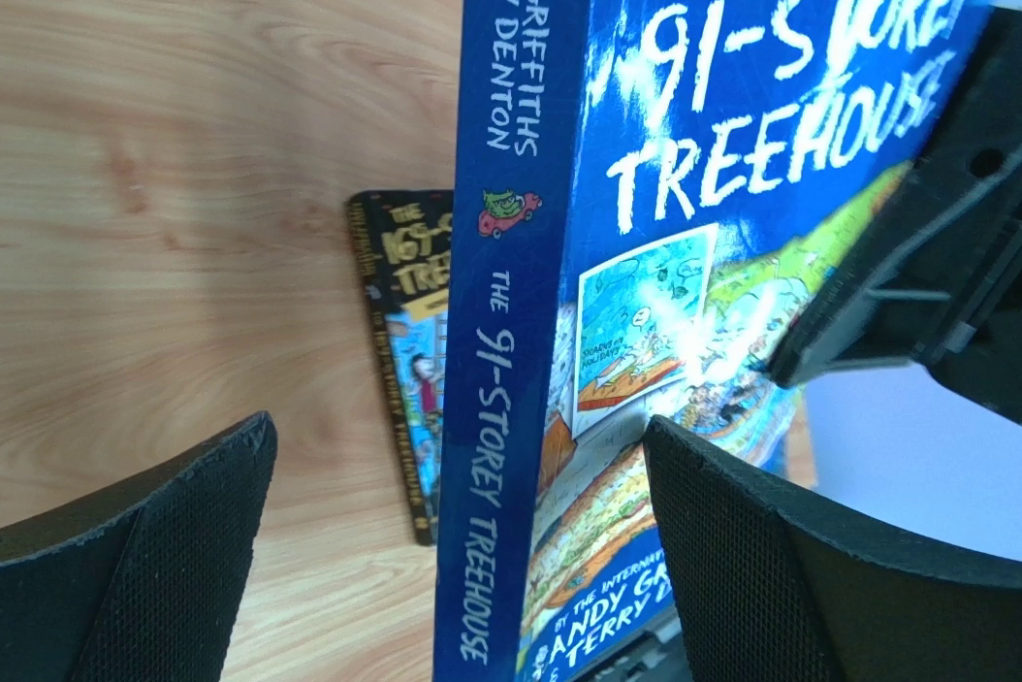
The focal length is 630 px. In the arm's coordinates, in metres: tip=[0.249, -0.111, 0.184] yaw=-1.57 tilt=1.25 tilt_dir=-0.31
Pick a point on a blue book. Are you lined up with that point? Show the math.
Blue book: pixel (695, 127)
Going straight down, the gripper lands at: (457, 428)
Gap right in the picture ≈ -0.005 m, ignoring height (the point only appears right of the landing spot because of the viewpoint)
Gap up in the picture ≈ 0.047 m
Picture right, in the arm's axes = (cos(yaw), sin(yaw)) = (cos(-1.57), sin(-1.57)) = (0.001, -1.000)
Picture up, in the arm's axes = (-sin(yaw), cos(yaw)) = (1.000, 0.001)
Move = gap right · picture right + gap up · picture up = -0.005 · (0.001, -1.000) + 0.047 · (1.000, 0.001) = (0.047, 0.005) m
New position = tip + move = (0.249, -0.111) + (0.047, 0.005) = (0.296, -0.106) m
Length of the move = √(0.047² + 0.005²) = 0.047 m
Lined up (within 0.02 m)? 0.047 ≥ 0.02, so no
